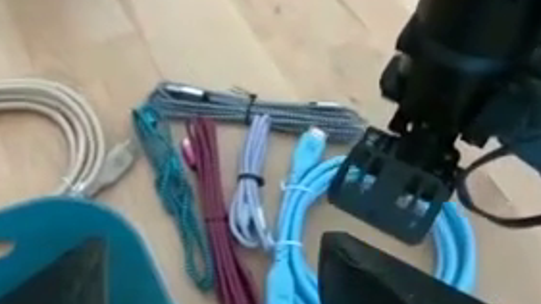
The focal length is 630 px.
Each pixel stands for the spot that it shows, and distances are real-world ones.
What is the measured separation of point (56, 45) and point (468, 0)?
1.153 feet

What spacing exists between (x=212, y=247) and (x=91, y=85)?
17.5 centimetres

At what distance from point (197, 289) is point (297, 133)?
15.2 centimetres

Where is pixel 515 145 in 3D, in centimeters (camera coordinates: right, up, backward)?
(12.0, 0.3, -34.3)

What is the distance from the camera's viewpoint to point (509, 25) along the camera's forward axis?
29.6 cm

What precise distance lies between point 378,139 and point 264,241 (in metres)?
0.12

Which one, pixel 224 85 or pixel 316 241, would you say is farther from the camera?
pixel 224 85

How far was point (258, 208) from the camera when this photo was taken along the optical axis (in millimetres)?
447

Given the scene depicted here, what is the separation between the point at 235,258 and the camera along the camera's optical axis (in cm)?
42.8

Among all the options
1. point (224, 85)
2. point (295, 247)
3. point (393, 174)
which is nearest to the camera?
point (393, 174)

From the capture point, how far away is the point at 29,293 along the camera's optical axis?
0.08 m

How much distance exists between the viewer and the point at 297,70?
53.9 cm

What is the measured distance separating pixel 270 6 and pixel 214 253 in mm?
250

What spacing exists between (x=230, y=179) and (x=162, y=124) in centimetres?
6.9

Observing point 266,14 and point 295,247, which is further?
point 266,14

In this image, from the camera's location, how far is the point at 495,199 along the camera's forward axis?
19.58 inches

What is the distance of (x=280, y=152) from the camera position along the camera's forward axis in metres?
0.49

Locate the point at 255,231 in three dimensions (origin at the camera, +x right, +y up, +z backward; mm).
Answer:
(-12, -56, -444)

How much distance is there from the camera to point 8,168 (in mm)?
446

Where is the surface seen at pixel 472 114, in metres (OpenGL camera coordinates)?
(0.102, 0.019, -0.348)

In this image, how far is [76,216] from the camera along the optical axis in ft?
1.07

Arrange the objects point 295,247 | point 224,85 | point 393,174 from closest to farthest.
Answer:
point 393,174
point 295,247
point 224,85

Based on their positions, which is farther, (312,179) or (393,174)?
(312,179)
